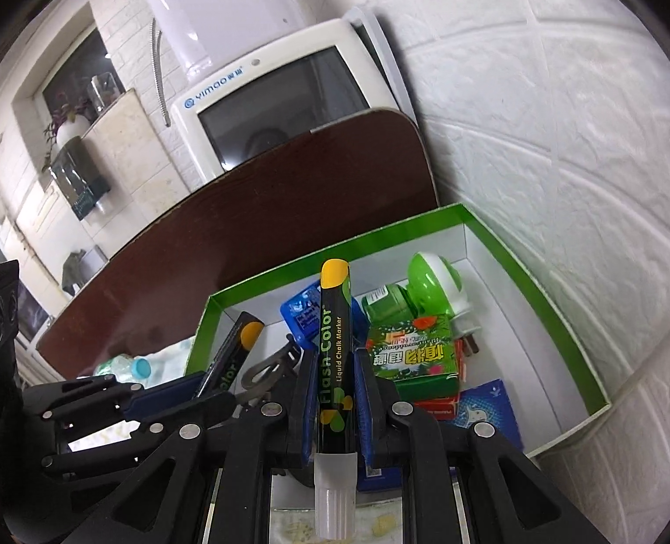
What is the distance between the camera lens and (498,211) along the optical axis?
0.602ft

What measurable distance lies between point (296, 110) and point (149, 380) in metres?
0.399

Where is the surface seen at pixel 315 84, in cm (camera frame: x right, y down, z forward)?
(-1.9, -18.4, 21.7)

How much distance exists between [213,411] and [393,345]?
0.375 feet

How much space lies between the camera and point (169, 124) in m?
0.362

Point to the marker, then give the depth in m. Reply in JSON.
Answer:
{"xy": [336, 370], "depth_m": 0.108}

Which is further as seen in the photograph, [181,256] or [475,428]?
[181,256]

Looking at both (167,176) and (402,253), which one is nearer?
(402,253)

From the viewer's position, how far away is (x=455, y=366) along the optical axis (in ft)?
0.419

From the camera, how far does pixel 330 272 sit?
13.6cm

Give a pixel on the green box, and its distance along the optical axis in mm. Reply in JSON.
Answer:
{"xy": [534, 291], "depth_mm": 132}

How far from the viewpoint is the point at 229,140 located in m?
0.233

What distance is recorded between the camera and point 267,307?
0.277 meters

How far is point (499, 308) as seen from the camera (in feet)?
0.652

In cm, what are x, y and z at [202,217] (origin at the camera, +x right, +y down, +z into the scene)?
(-12.3, -5.2, 22.7)

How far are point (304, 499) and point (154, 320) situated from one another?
0.903ft

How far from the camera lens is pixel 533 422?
0.121m

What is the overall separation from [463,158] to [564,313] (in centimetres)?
15.0

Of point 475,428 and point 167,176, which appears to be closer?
point 475,428
